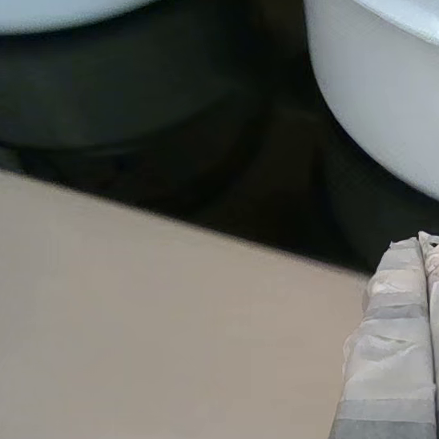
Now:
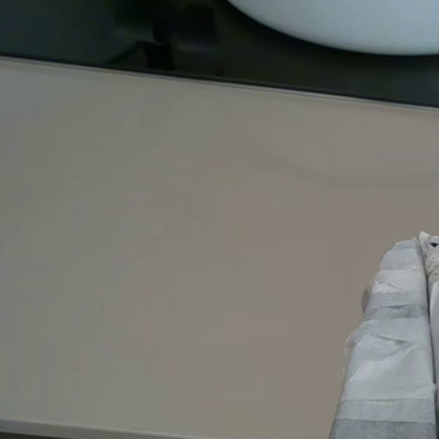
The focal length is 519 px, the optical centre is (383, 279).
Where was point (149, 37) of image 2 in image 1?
[224, 156]
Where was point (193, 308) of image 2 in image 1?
out of view
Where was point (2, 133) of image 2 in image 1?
[32, 308]
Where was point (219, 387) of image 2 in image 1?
out of view
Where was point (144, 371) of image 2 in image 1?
out of view
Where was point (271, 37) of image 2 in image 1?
[372, 171]
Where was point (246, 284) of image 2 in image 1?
out of view
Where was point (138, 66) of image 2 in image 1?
[202, 208]
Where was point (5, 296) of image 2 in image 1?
out of view
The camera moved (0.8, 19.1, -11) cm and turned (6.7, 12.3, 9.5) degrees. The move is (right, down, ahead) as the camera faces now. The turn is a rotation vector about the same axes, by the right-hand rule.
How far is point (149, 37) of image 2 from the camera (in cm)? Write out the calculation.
Same point in image 1: (224, 156)
Lens distortion: small
Without the rotation = (224, 156) rotated by (-6.7, -12.3, -9.5) degrees = (81, 249)
Disparity in y = 249 − 37 = 212 px
Pixels from centre = 249 − 279 = -30 px
Depth = (focal length × move down − pixels from centre × move ahead) / disparity = (519 × 19.1 − (-30) × (-11)) / 212 = (9912.9 − 330) / 212 = 9582.9 / 212 = 45.2 cm
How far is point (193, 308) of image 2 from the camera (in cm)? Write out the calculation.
Same point in image 1: out of view, so can't triangulate
Depth by eye ≈ 28.2 cm
